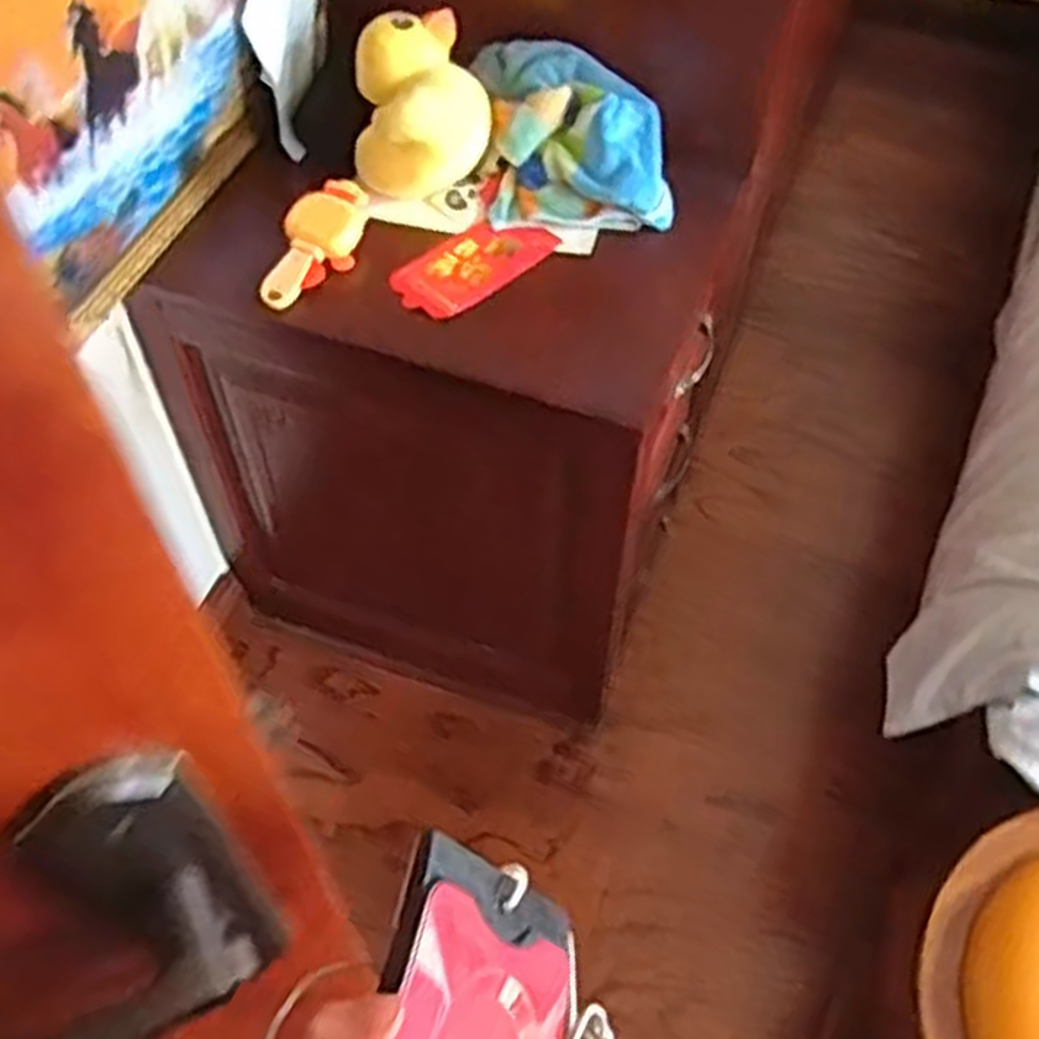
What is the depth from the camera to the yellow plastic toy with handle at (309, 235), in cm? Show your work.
Opposite edges: (332, 179), (284, 311)
Actual size across the line of sight ≈ 14.5 cm
Size in the image = √((332 - 284)² + (311 - 179)²) = 140 px
Focal length ≈ 1060 px
Distance from the camera = focal length × actual size / size in the image = 1060 × 14.5 / 140 = 109.8 cm
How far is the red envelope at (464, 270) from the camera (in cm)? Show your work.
Opposite edges: (406, 308), (541, 227)
Actual size across the line of sight ≈ 16.6 cm
Size in the image = √((541 - 406)² + (308 - 227)²) = 157 px
Distance from the camera = focal length × actual size / size in the image = 1060 × 16.6 / 157 = 112.1 cm
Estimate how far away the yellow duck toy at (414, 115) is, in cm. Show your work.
Opposite edges: (419, 15), (419, 200)
Actual size across the line of sight ≈ 19.4 cm
Size in the image = 200 - 15 = 185 px
Distance from the camera = focal length × actual size / size in the image = 1060 × 19.4 / 185 = 111.2 cm
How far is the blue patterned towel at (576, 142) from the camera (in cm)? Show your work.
Opposite edges: (476, 54), (670, 227)
Actual size across the line of sight ≈ 28.4 cm
Size in the image = √((670 - 476)² + (227 - 54)²) = 260 px
Distance from the camera = focal length × actual size / size in the image = 1060 × 28.4 / 260 = 115.8 cm
